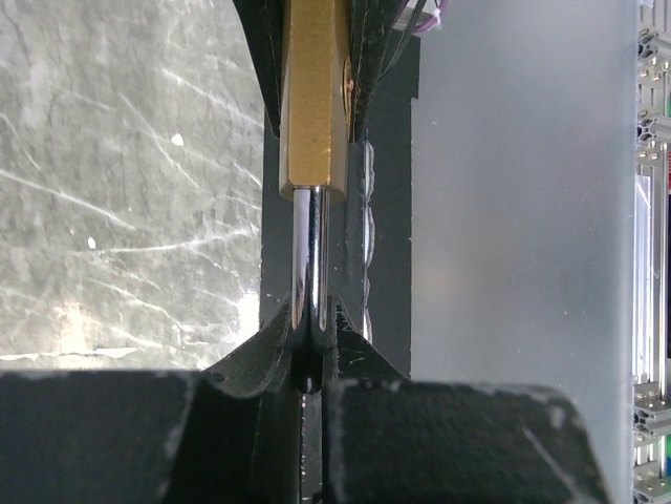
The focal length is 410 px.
Prompt: Of the two, point (x=397, y=38) and point (x=574, y=142), which is closest to the camera?
Response: Point (x=397, y=38), it seems.

Prompt: Quick one: depth of point (x=647, y=278)?
Response: 600 mm, roughly.

Prompt: Tell me the distance from the camera to point (x=143, y=341).
Response: The camera is 330 mm from point (x=143, y=341).

Prompt: Depth estimate for point (x=100, y=238), please.
Response: It's 317 mm away.

Prompt: Give an estimate of the distance between point (x=574, y=142) and point (x=647, y=278).
Response: 246 mm

